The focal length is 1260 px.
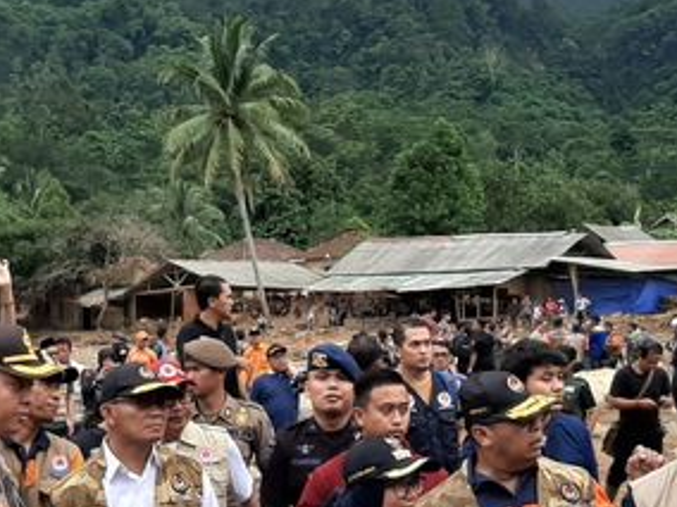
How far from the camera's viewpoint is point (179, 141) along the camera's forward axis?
40.5 m

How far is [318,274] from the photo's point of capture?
44.0 meters

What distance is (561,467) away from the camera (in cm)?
398

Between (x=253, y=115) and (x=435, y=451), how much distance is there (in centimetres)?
3596

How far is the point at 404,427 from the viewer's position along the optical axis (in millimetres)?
4651

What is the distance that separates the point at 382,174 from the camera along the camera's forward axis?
60.8 meters

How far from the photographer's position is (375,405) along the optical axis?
15.1 ft

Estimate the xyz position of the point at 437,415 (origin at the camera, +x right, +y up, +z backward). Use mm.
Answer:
(450, -743, -5765)

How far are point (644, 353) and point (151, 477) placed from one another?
5.11 m

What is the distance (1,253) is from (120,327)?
489 centimetres

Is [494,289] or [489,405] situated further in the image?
[494,289]

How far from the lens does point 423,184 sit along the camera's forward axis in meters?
49.4

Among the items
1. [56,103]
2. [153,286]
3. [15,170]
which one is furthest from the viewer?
[56,103]

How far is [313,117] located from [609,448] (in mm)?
62591

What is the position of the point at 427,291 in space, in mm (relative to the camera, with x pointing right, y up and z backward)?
(2763, -1203, -39435)

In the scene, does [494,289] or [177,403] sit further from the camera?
[494,289]

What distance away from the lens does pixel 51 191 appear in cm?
5126

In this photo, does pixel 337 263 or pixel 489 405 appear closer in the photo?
pixel 489 405

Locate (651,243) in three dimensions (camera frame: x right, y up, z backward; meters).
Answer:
(10.36, 0.29, -42.47)

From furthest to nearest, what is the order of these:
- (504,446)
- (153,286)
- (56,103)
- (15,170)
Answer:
1. (56,103)
2. (15,170)
3. (153,286)
4. (504,446)

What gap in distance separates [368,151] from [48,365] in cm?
5956

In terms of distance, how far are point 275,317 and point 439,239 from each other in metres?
6.20

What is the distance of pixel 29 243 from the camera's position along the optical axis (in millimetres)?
43890
